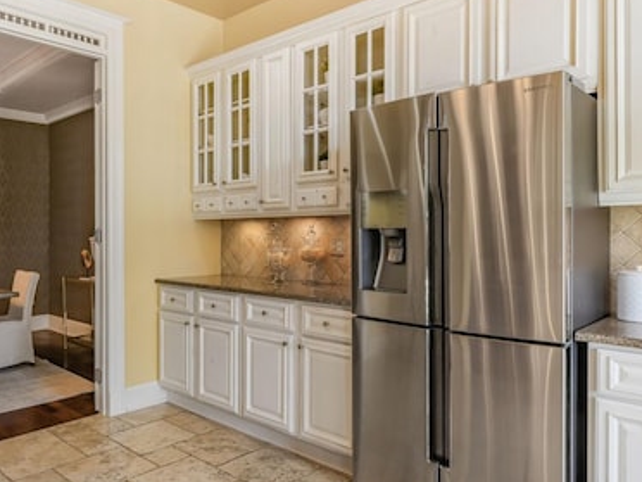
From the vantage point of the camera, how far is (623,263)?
101 inches

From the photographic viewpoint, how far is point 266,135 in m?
3.60

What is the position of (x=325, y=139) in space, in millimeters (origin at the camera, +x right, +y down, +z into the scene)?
(16, -628, 3317)

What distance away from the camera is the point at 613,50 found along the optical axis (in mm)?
2313

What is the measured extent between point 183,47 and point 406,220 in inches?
107

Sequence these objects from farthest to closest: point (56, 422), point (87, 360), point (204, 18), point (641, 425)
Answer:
point (87, 360) → point (204, 18) → point (56, 422) → point (641, 425)

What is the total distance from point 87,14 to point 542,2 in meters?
2.81

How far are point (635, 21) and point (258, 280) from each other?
2665 mm

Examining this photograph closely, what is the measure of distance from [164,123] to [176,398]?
2091 millimetres

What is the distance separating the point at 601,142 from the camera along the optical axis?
7.75 ft

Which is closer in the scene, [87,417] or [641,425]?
[641,425]

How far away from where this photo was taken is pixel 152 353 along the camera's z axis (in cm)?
399

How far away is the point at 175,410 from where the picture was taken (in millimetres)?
3900

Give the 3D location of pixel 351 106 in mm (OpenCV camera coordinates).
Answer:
(165, -786, 3150)

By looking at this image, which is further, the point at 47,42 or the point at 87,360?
the point at 87,360

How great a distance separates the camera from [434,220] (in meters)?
2.34

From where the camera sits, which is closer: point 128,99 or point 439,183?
point 439,183

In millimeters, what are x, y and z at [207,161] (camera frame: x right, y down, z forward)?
(-887, -618, 4105)

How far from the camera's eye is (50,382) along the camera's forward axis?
4.50 m

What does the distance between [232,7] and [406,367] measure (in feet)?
10.6

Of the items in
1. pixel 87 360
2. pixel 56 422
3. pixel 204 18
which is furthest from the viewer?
pixel 87 360

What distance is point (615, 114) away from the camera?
2323 mm

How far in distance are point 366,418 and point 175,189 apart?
2401mm
